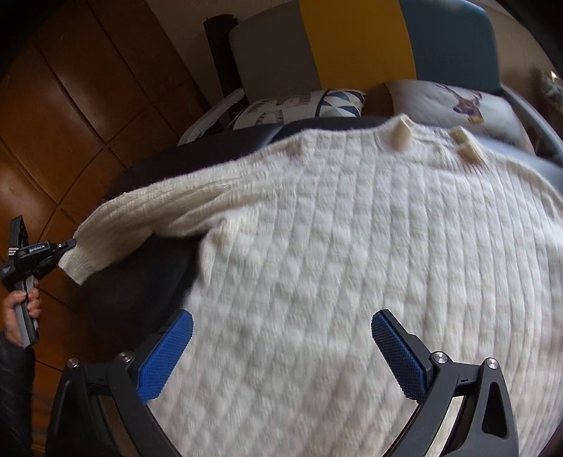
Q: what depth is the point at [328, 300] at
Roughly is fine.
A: Around 155mm.
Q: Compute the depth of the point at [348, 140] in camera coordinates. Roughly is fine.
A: That's 245mm.
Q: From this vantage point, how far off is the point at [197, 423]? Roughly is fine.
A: I'd estimate 126mm.
